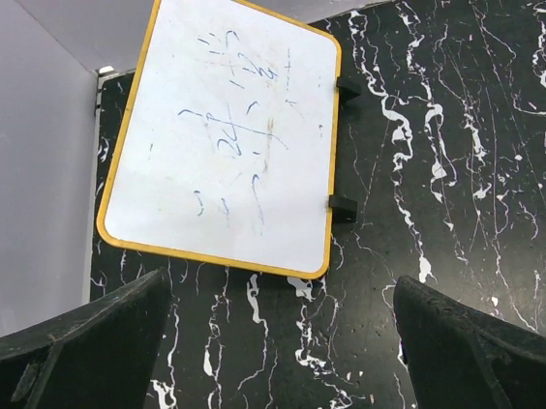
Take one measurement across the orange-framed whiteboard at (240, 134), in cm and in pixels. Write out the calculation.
Physical size ~ 21.0 cm
Endpoints: (124, 115), (334, 150)
Size in the image = sqrt((334 - 124)**2 + (150 - 115)**2) = 213 px
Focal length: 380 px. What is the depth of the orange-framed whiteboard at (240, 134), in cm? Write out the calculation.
Depth = focal length * physical size / size in the image = 380 * 21.0 / 213 = 37.5 cm
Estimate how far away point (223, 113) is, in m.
0.374
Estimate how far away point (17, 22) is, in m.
0.459
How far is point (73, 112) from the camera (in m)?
0.527
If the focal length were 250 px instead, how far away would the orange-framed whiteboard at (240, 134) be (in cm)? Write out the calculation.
Depth = focal length * physical size / size in the image = 250 * 21.0 / 213 = 24.6 cm
